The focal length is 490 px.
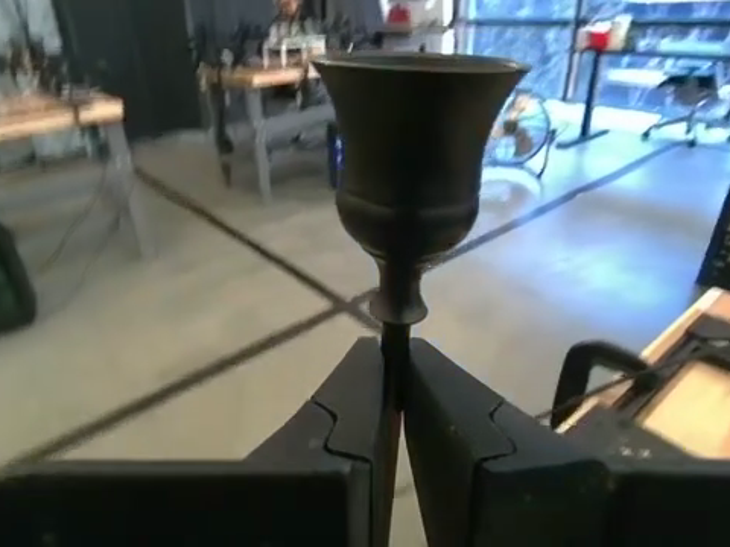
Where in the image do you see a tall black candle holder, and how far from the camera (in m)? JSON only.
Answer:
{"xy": [409, 167], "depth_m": 0.080}

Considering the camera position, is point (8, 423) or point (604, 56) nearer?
point (8, 423)

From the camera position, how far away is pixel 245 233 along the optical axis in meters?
3.284

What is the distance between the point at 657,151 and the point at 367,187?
5238mm

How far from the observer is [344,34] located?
4078mm

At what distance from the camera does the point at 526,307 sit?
2.372 meters

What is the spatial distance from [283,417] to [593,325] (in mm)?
1414

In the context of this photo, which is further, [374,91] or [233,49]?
[233,49]

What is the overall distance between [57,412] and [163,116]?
4046 millimetres

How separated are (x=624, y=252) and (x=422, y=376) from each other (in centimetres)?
310.2

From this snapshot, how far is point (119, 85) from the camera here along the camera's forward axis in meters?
4.750

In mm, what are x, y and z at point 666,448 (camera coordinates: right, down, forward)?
(203, 118, 333)

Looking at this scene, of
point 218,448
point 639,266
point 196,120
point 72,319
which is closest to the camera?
point 218,448

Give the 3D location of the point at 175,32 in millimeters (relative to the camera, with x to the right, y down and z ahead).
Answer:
(-1913, -2433, 4906)

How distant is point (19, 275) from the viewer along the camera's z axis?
2252 millimetres

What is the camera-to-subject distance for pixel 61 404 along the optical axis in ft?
6.109

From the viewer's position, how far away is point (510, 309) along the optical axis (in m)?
2.363

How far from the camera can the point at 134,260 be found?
2.956 m
